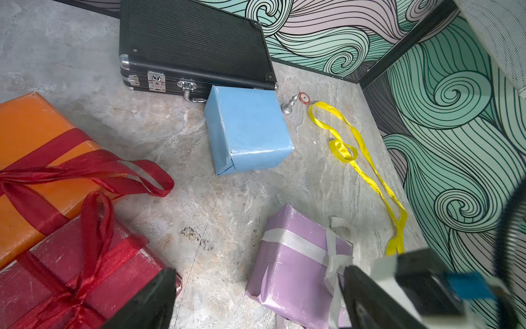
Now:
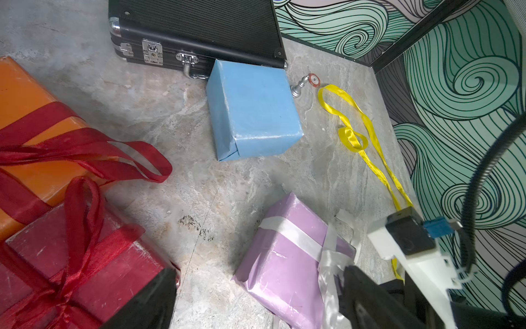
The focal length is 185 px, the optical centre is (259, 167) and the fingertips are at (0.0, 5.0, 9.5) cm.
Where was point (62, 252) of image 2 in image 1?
[78, 259]
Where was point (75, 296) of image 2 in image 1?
[88, 299]
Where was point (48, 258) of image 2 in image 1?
[65, 265]
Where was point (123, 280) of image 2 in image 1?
[130, 285]
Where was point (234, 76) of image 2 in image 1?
[229, 99]
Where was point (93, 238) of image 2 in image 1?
[104, 246]
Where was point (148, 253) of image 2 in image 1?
[153, 259]
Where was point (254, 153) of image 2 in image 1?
[249, 167]
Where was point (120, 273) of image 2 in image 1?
[128, 278]
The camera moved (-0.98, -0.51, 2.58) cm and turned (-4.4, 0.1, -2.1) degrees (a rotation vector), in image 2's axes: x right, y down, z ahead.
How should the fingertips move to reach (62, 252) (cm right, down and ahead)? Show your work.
Same point in image 1: (78, 259)
Lens distortion: small
With the camera's turn undone = (78, 259) rotated by (4.4, -0.1, 2.1) degrees = (80, 236)
Shift in x = 80 - 62 = 18 px
Pixels from centre = 80 - 259 = -179 px
Depth = (focal length × move right - pixels from centre × move ahead) / shift = (185 × (-0.98) - (-179) × 2.58) / 18 = (-181.3 - (-461.82)) / 18 = 280.52 / 18 = 15.6 cm
Right of the camera ≈ -16.7 cm
Down from the camera ≈ 6.7 cm
Offset = (right, down, depth) - fingertips = (-16.7, 6.7, 15.6) - (0.0, 5.0, 9.5) = (-16.7, 1.7, 6.1) cm
Is that point where the fingertips would close? no
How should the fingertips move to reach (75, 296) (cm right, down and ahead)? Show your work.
Same point in image 1: (88, 299)
Lens distortion: small
With the camera's turn undone = (88, 299) rotated by (4.4, -0.1, 2.1) degrees = (91, 273)
Shift in y = 273 - 296 = -23 px
Pixels from centre = 273 - 167 = 106 px
Depth = (focal length × move down - pixels from centre × move ahead) / shift = (185 × (-0.51) - 106 × 2.58) / (-23) = (-94.35 - 273.48) / (-23) = -367.83 / (-23) = 16.0 cm
Right of the camera ≈ -16.0 cm
Down from the camera ≈ 10.5 cm
Offset = (right, down, depth) - fingertips = (-16.0, 10.5, 16.0) - (0.0, 5.0, 9.5) = (-16.0, 5.5, 6.5) cm
Is that point where the fingertips would close? no
